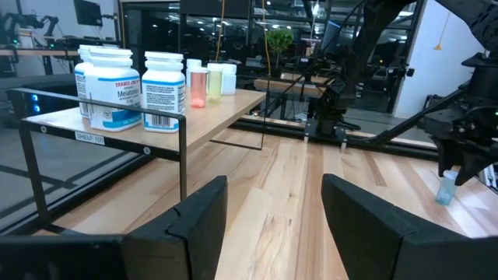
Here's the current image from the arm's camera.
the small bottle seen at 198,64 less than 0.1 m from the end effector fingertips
No.

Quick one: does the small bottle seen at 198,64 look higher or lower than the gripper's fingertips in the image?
Higher.

